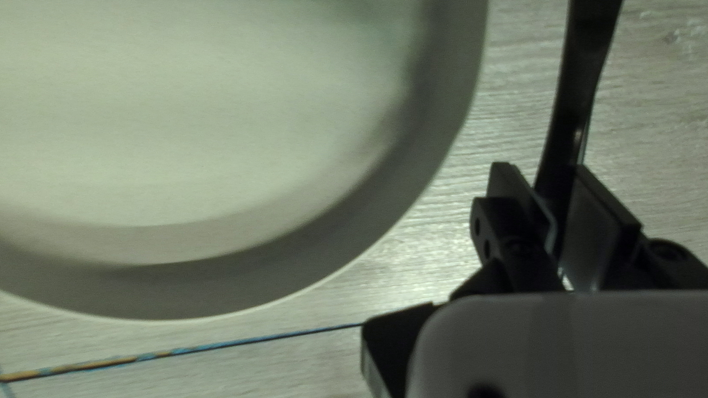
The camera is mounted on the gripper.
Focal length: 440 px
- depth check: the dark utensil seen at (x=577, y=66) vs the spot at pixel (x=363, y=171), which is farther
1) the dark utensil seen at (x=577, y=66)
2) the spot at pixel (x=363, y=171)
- 2
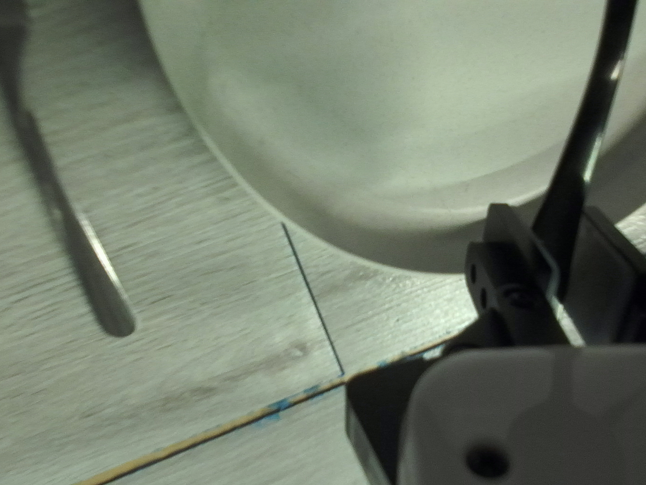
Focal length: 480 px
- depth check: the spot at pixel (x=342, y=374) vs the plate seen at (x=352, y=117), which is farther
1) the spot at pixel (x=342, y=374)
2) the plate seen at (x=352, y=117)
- 1
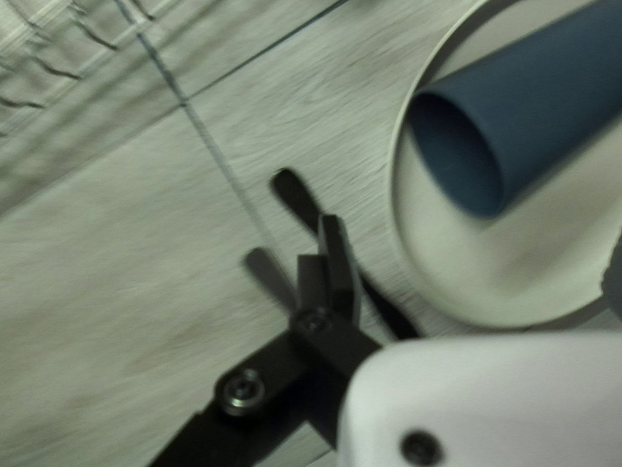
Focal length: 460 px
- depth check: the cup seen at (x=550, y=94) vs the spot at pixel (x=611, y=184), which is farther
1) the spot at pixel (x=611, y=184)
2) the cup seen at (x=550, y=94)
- 1
